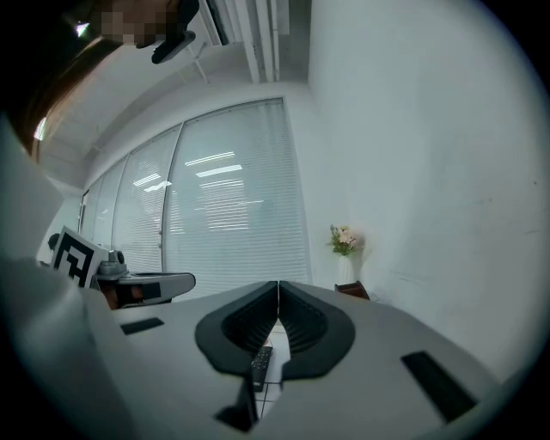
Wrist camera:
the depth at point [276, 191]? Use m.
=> 0.831 m
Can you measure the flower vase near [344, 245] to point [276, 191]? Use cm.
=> 51.5 cm
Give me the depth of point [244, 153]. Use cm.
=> 90.2 cm
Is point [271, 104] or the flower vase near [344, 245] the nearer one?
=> the flower vase near [344, 245]
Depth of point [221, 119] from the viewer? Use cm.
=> 100.4 cm
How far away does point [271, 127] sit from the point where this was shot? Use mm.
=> 931 mm
